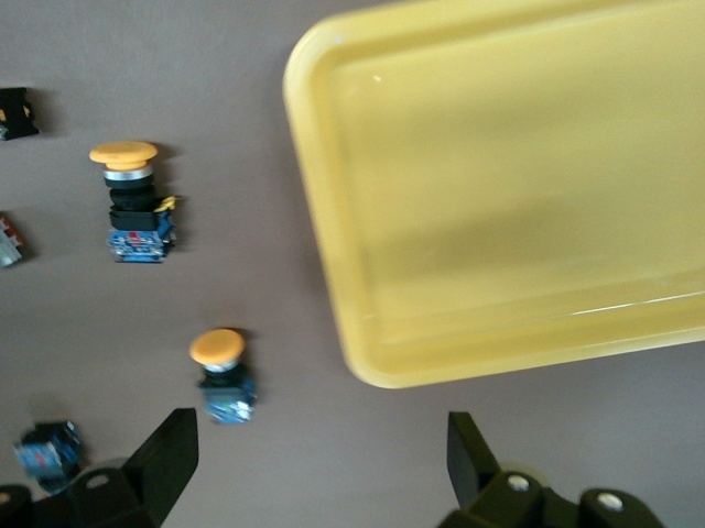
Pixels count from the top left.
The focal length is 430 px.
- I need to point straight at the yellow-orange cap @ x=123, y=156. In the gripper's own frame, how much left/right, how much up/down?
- left by 13.0 cm, then up by 11.5 cm
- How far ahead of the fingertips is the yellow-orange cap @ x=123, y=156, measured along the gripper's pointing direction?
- 11.1 cm
